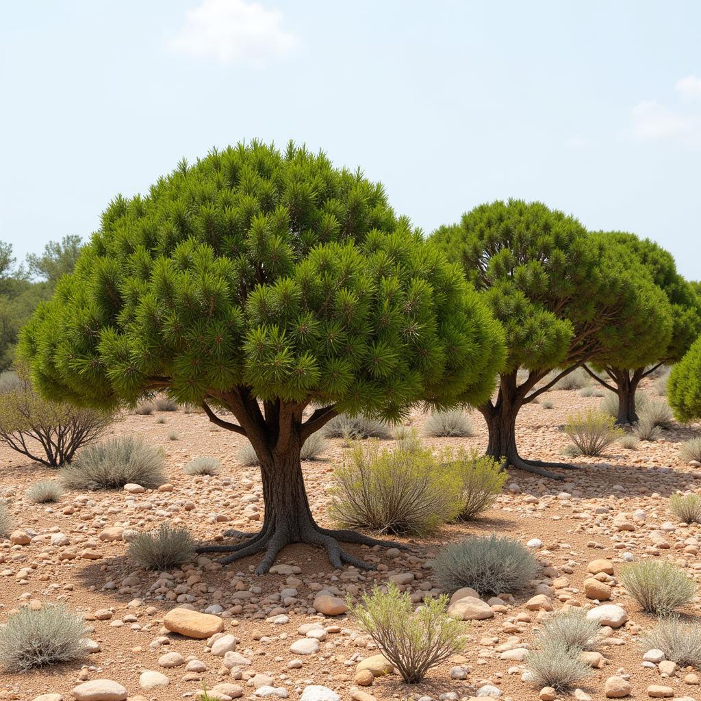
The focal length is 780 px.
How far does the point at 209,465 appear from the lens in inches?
558

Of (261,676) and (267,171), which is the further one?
(267,171)

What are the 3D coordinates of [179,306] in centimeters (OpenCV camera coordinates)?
(-144, -37, 657)

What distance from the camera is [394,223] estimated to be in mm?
7984

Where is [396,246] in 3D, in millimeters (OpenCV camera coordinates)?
(422, -962, 7258)

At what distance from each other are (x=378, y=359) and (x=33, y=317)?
12.5ft

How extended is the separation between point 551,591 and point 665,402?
60.7ft

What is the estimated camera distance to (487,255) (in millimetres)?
13930

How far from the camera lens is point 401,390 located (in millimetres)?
6707

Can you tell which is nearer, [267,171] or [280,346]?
[280,346]

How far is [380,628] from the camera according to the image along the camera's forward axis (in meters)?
5.24

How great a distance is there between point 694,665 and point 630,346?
994cm

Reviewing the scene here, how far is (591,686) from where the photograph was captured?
5125 mm

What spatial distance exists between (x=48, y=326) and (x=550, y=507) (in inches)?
288

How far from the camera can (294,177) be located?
25.3ft

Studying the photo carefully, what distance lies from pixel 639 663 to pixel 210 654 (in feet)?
10.1

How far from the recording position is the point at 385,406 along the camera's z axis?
686 centimetres

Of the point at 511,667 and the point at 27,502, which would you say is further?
the point at 27,502

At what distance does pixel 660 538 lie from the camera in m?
9.02

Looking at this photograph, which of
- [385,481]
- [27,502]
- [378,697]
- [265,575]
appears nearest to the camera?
[378,697]

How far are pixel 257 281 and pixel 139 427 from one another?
54.5 feet

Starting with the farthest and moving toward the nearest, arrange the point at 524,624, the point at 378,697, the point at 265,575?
1. the point at 265,575
2. the point at 524,624
3. the point at 378,697

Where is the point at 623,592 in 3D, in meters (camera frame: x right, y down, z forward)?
(2.46, 2.18, 7.06)
